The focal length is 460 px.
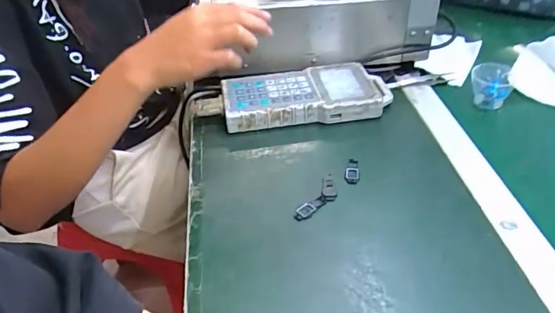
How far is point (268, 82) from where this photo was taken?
2.032 ft

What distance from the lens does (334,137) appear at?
1.851ft

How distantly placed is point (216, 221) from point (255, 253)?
0.058 m

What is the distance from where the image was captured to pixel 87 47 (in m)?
0.658

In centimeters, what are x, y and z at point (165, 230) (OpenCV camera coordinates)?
(-18.4, 12.3, 75.2)

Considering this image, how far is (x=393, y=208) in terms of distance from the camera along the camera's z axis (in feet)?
1.544

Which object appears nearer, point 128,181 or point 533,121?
point 533,121

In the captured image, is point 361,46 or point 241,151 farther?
point 361,46

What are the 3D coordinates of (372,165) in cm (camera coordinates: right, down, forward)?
(10.8, 1.0, 52.0)

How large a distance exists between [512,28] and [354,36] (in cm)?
38.6

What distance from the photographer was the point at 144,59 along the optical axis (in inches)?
18.69

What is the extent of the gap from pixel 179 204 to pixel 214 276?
0.351 metres

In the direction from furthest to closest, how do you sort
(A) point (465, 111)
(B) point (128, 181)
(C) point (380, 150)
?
(B) point (128, 181) → (A) point (465, 111) → (C) point (380, 150)

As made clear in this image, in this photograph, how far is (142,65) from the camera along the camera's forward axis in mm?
476

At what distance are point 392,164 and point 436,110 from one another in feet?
0.438

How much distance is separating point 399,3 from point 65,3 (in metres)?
0.458

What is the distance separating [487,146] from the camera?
57.1 centimetres

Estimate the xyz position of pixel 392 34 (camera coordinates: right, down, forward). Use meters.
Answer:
(0.163, -0.172, 0.645)

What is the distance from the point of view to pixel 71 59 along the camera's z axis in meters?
0.651

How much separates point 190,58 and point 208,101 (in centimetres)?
14.2

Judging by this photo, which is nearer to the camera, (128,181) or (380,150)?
(380,150)

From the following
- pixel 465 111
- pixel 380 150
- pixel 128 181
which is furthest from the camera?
pixel 128 181

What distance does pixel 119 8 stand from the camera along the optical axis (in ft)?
2.604
